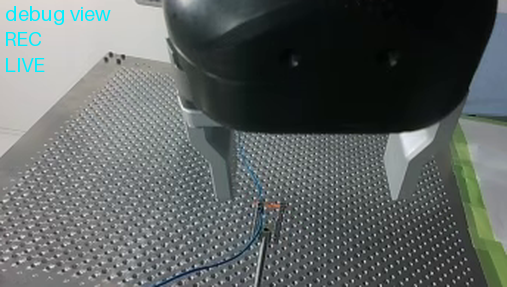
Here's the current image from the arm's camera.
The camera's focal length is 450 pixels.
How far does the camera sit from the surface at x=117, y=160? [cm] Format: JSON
{"answer_cm": 78.8}
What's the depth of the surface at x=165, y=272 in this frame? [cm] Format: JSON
{"answer_cm": 60.0}
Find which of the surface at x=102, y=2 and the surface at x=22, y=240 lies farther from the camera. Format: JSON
{"answer": "surface at x=102, y=2"}
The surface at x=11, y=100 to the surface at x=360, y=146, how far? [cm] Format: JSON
{"answer_cm": 153.4}
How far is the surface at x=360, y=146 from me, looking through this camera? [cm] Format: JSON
{"answer_cm": 90.4}
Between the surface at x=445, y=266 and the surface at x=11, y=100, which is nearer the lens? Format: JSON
{"answer": "surface at x=445, y=266"}
